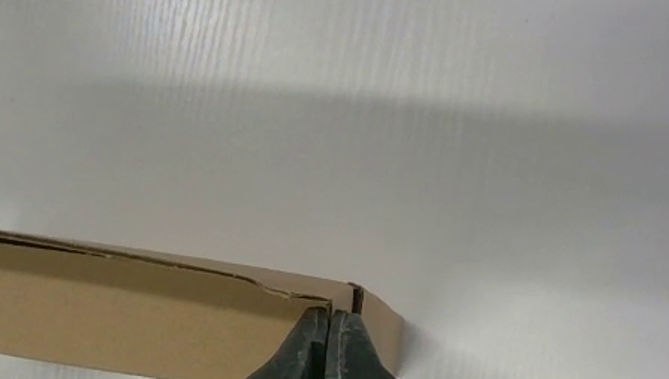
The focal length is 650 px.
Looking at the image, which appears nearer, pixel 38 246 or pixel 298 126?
pixel 38 246

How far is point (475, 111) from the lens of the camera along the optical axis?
0.286 metres

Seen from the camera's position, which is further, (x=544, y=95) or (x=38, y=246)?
(x=544, y=95)

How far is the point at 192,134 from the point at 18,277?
147mm

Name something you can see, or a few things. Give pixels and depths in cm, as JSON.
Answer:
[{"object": "box", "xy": [12, 306], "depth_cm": 17.0}]

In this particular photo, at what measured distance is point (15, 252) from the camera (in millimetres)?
174

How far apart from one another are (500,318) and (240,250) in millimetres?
121

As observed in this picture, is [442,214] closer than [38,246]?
No

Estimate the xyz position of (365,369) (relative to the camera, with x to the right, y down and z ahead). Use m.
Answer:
(0.005, 0.030, 0.106)

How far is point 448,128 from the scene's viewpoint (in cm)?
28.7

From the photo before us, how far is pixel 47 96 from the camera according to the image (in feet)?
1.068

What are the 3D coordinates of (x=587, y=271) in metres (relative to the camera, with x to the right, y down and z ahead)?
(0.108, 0.035, 0.271)

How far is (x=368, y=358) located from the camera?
11.2 centimetres

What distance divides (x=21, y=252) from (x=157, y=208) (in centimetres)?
13.6

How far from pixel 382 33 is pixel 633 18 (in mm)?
107

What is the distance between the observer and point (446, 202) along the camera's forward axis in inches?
11.21

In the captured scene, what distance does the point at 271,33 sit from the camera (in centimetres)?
30.6

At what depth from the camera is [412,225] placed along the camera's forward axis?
0.941 ft
